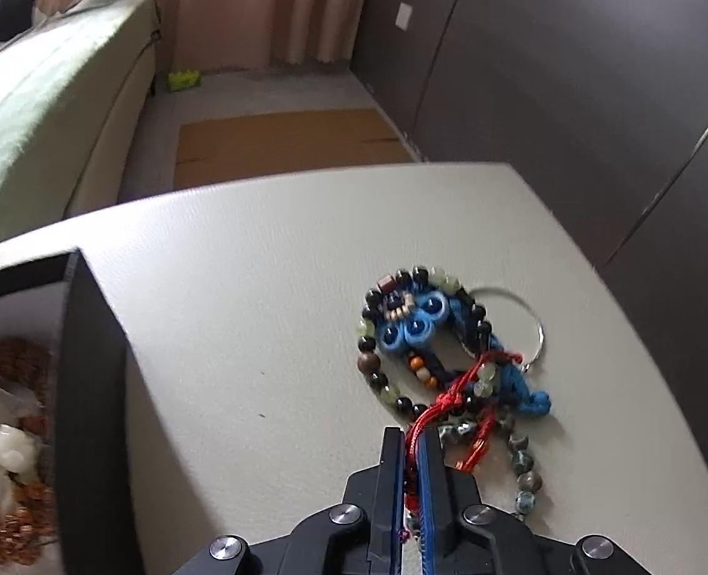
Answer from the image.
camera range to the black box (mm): 100
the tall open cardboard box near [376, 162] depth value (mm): Tall open cardboard box not found
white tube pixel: White tube not found
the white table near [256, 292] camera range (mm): 180
